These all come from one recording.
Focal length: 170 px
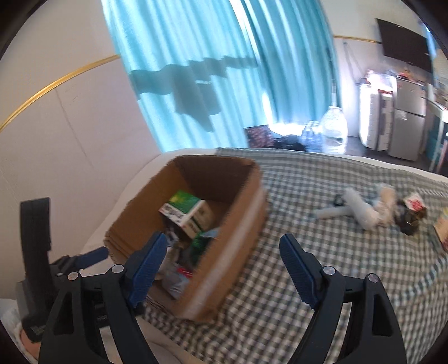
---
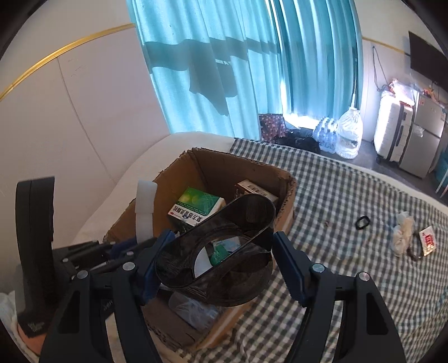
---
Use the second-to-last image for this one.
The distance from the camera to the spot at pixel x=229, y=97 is 125.1cm.
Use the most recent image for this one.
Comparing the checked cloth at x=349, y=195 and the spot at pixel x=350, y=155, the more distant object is the spot at pixel x=350, y=155.
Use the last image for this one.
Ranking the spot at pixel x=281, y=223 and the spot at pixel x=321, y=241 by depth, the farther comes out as the spot at pixel x=321, y=241.
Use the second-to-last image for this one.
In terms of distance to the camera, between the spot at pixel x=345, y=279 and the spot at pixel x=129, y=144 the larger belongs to the spot at pixel x=129, y=144.
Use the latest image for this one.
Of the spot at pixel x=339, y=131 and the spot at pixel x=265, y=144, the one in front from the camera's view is the spot at pixel x=265, y=144.
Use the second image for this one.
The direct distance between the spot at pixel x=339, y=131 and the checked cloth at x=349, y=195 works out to 124.8cm.
